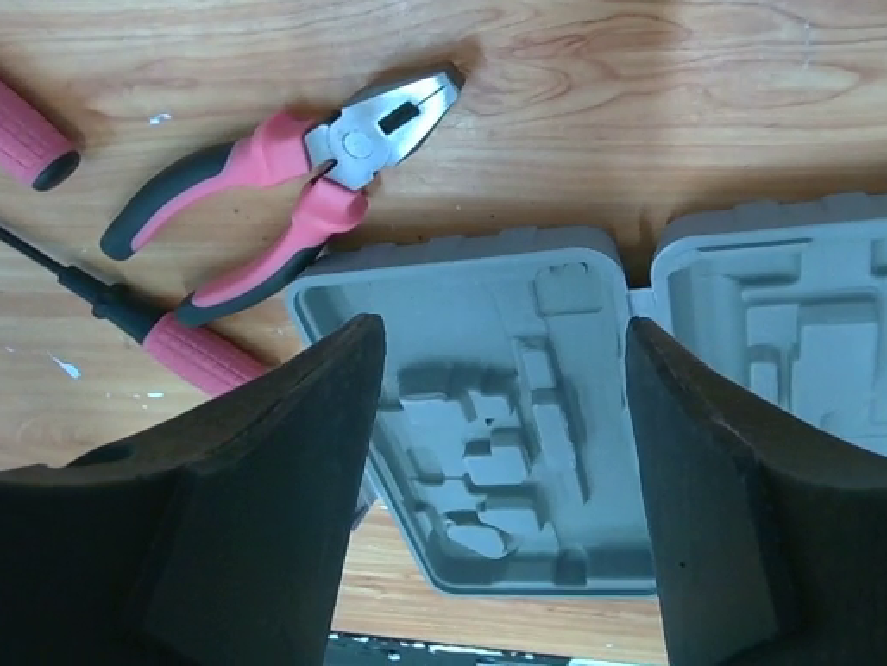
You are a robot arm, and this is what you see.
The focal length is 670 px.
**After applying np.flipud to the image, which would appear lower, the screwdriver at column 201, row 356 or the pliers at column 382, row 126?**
the pliers

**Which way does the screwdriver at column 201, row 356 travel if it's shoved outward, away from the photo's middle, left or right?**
left

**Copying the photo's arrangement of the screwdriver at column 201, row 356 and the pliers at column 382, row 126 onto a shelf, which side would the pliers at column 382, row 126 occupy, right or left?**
right

